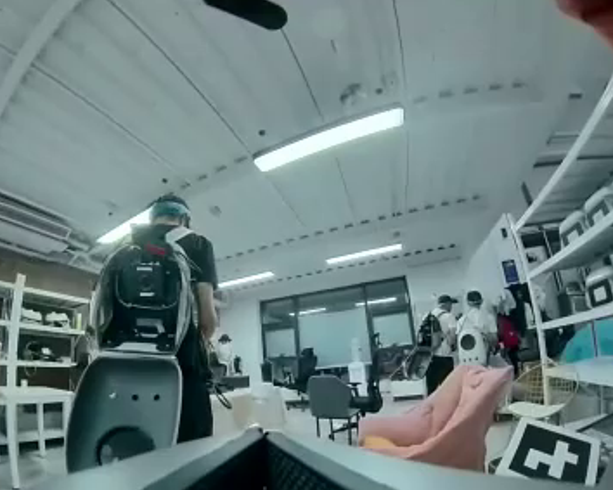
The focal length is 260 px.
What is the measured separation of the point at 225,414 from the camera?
3.957ft

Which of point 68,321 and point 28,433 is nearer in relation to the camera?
point 28,433

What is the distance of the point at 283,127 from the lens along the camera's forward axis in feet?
7.609

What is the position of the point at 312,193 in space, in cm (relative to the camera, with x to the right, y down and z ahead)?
(7.9, -63.5, 326.2)

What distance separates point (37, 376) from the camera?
174.4cm

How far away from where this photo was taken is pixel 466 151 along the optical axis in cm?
282.6

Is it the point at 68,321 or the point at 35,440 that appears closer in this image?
the point at 35,440

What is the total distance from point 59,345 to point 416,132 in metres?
4.699

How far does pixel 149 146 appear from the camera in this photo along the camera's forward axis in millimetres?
2115

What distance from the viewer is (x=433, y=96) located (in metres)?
2.158

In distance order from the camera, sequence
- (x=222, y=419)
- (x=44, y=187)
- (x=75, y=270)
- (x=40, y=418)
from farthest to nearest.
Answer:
(x=75, y=270)
(x=44, y=187)
(x=40, y=418)
(x=222, y=419)

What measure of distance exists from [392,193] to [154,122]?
2.814 m

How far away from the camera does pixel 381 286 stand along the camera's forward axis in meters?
5.326

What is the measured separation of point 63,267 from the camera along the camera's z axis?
280.5cm

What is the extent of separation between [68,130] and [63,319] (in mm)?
2257

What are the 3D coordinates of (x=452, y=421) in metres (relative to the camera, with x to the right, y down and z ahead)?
(0.583, 0.624, 0.798)

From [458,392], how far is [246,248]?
3.702 meters

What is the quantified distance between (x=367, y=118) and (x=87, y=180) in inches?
104.85

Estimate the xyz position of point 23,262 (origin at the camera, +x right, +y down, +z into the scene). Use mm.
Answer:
(-3641, 0, 2250)

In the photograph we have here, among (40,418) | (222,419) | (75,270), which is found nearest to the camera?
(222,419)

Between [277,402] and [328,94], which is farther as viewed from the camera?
[328,94]

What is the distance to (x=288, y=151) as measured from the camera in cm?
207.5

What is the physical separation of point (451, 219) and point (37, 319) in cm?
594.4
